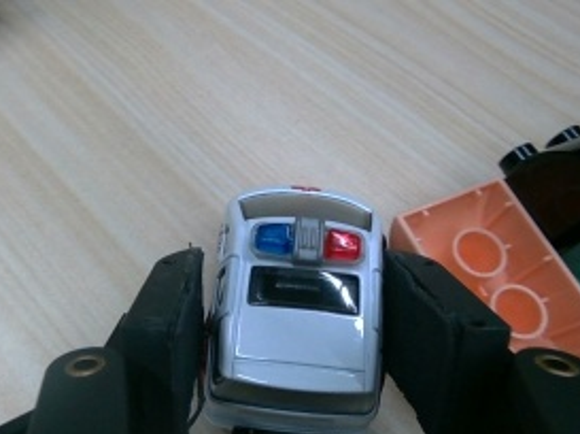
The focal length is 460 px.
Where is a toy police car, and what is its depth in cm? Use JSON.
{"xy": [294, 309], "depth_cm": 7.9}
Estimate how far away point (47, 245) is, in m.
0.132
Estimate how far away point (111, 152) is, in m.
0.146
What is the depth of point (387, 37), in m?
0.172
